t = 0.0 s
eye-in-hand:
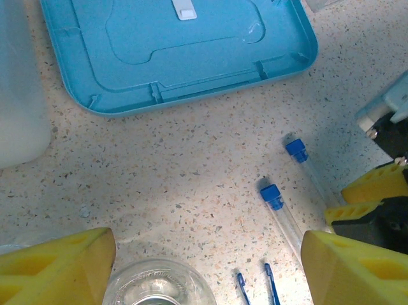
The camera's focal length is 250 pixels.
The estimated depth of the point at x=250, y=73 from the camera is twenty-four centimetres.
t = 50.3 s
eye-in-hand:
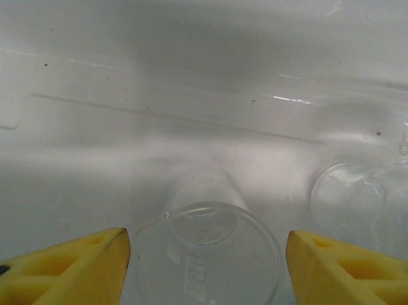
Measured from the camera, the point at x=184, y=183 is fourteen centimetres away.
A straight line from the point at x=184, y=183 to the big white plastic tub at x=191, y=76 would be six centimetres long.
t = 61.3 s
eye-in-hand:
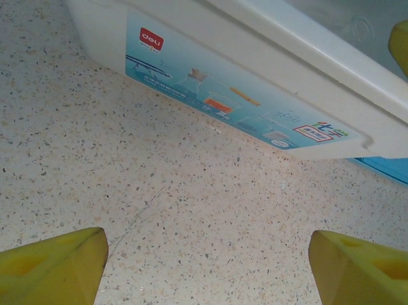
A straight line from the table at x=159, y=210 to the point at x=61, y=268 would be seventeen centimetres long.
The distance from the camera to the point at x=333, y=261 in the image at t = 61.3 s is eight centimetres.
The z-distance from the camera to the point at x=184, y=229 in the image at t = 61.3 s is twenty-four centimetres.
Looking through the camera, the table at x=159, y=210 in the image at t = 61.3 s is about twenty-four centimetres away.
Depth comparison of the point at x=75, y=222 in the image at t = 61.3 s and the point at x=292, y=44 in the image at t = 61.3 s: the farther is the point at x=75, y=222 in the image at t = 61.3 s.
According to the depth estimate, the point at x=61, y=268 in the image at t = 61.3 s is seven centimetres from the camera.
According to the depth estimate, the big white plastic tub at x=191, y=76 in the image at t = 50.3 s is fourteen centimetres from the camera.
